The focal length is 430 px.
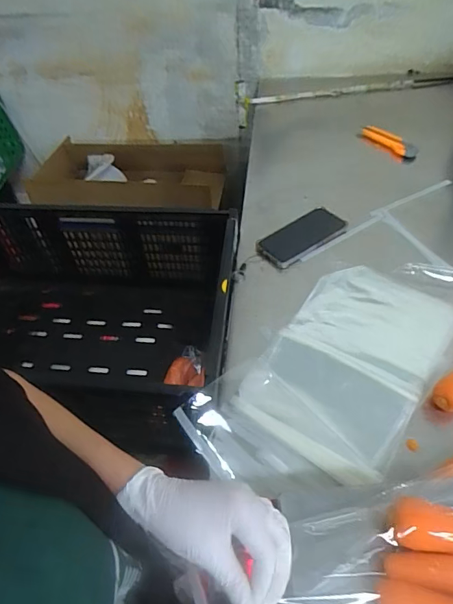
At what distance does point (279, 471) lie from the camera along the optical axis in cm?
53.5

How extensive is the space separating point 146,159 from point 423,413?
120.2cm

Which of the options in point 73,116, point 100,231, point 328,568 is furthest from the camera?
point 73,116

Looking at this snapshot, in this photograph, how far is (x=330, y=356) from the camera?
0.635 metres

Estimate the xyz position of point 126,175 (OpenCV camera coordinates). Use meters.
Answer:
(-0.351, -0.439, 1.523)

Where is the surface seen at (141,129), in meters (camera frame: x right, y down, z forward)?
(-0.289, -0.579, 1.479)

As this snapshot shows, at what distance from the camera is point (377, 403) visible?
0.581 meters

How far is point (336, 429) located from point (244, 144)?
44.13 inches

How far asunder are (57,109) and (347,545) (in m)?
1.563

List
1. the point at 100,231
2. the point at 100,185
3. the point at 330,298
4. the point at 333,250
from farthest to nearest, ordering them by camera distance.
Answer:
the point at 100,185
the point at 100,231
the point at 333,250
the point at 330,298

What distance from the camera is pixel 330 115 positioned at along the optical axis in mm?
1184

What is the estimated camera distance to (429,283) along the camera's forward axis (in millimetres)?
713

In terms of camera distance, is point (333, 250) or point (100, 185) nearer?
point (333, 250)

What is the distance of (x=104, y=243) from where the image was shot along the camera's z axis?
2.986 ft

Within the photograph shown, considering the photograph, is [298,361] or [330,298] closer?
[298,361]

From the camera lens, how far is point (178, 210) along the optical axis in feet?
2.711

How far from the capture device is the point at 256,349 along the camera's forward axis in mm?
631

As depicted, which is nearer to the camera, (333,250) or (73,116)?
(333,250)

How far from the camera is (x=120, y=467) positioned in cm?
36.0

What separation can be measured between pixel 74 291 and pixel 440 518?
852 millimetres

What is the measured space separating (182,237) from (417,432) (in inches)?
21.42

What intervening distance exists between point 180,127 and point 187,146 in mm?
154

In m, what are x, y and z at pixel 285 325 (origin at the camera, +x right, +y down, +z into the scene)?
(0.091, 0.037, 0.668)
